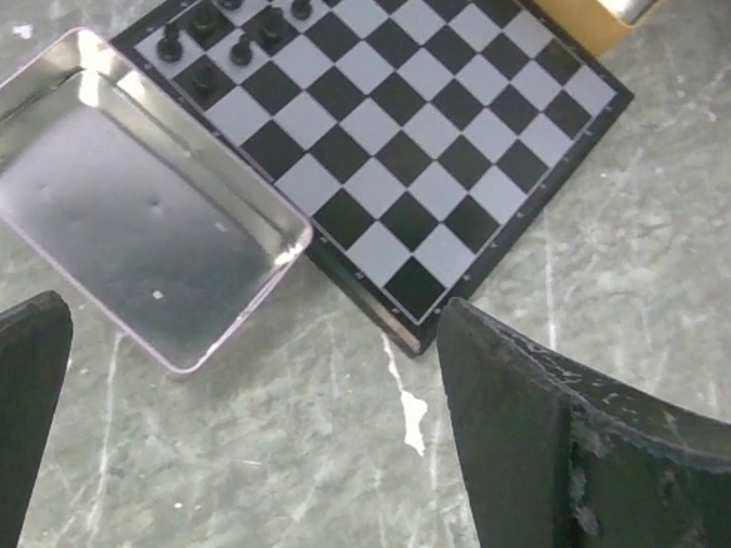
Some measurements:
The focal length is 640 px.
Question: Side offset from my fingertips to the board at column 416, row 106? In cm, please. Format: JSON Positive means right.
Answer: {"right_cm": 10.1}

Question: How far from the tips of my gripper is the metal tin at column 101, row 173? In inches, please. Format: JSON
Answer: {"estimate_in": 11.0}

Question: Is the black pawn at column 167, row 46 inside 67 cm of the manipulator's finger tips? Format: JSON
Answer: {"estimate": true}

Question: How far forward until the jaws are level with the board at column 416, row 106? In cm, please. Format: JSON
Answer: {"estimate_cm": 27.2}

